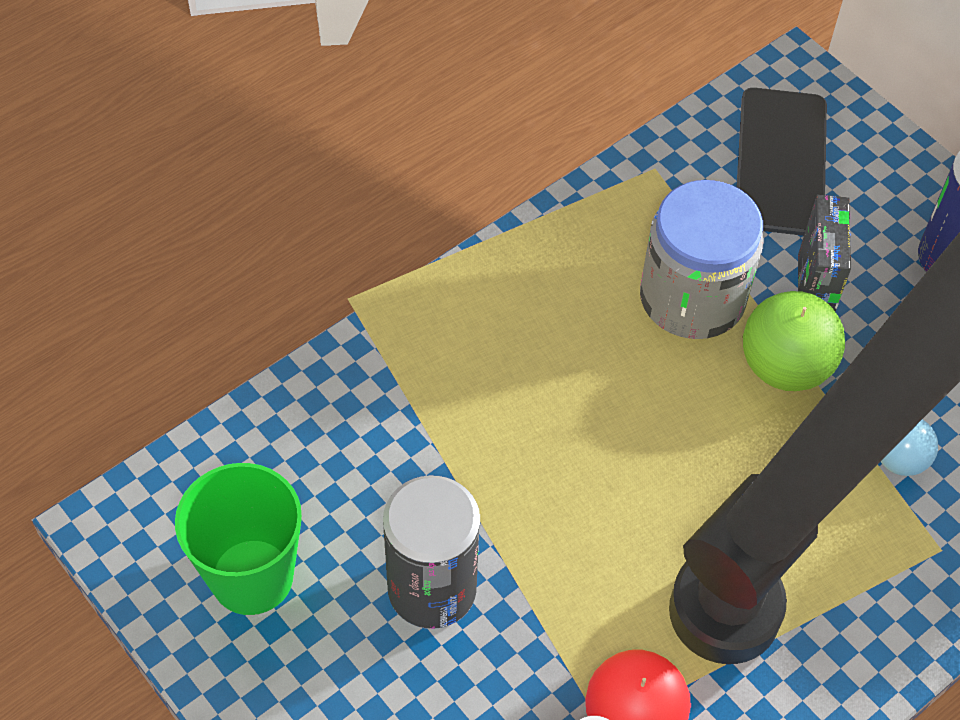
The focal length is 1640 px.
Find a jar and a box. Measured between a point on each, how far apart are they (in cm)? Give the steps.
Jar: pixel (701, 259), depth ≈ 125.0 cm
Box: pixel (826, 250), depth ≈ 128.7 cm
Offset in the image plane ≈ 10.4 cm
Depth offset = 128.7 - 125.0 = 3.7 cm
Straight-line distance = sqrt(offset in the image plane^2 + depth offset^2) = sqrt(10.4^2 + 3.7^2) = 11.0 cm
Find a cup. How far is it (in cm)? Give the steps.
Location: (241, 535)
Edge pixels: (225, 607), (246, 463)
Size in the image = sqrt((246 - 225)^2 + (607 - 463)^2) = 146 px
True size ≈ 10.8 cm
Depth = focal length * true size / size in the image = 1640 * 10.8 / 146 = 121.3 cm
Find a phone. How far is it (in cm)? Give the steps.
Location: (782, 155)
Edge pixels: (738, 159), (825, 164)
Size in the image = sqrt((825 - 738)^2 + (164 - 159)^2) = 87 px
True size ≈ 7.7 cm
Depth = focal length * true size / size in the image = 1640 * 7.7 / 87 = 145.1 cm
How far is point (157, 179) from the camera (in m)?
2.344
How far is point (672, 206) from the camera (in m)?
1.276
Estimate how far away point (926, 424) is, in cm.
125.3
